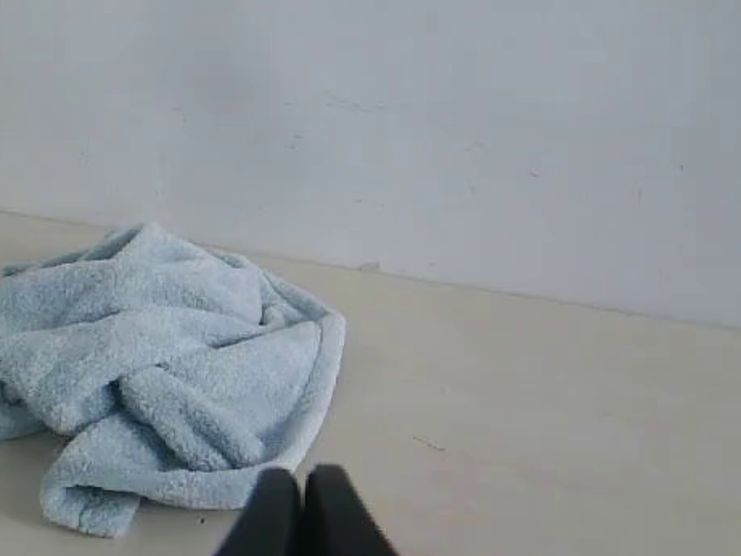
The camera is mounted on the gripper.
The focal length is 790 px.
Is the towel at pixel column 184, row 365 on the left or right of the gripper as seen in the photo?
Left
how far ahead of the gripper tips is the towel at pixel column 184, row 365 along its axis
332 mm
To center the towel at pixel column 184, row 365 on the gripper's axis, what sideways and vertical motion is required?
Left: 70 mm; down: 123 mm
